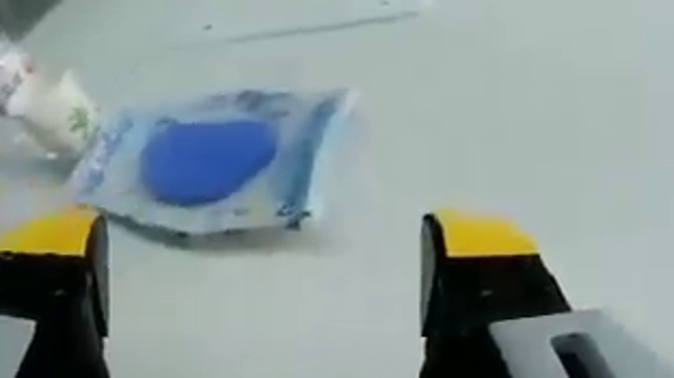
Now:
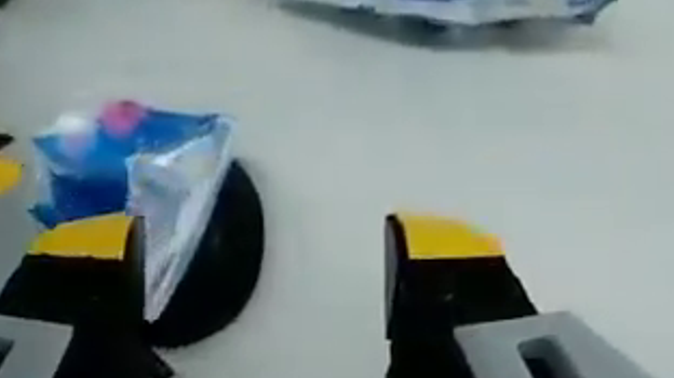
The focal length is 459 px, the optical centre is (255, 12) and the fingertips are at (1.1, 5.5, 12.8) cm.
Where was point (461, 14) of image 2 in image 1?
[196, 224]
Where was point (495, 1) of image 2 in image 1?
[227, 209]
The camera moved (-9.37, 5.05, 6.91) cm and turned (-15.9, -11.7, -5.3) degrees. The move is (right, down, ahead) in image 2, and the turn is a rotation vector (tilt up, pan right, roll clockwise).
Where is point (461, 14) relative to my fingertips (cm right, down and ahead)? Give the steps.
Same point in image 1: (196, 224)
Lens distortion: too large to triangulate
Depth ≈ 21.7 cm
Right of the camera ≈ 10.5 cm
Down from the camera ≈ 0.1 cm
From the fingertips = (right, down, depth) - fingertips = (10.5, 0.1, 21.7) - (1.1, 5.5, 12.8) = (9.4, -5.4, 8.9) cm
Would closing now pinch that exact spot? no
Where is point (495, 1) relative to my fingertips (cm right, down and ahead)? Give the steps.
Same point in image 1: (227, 209)
Lens distortion: too large to triangulate
Depth ≈ 21.4 cm
Right of the camera ≈ 12.4 cm
Down from the camera ≈ -0.6 cm
From the fingertips = (right, down, depth) - fingertips = (12.4, -0.6, 21.4) - (1.1, 5.5, 12.8) = (11.3, -6.1, 8.6) cm
Would closing now pinch that exact spot? no
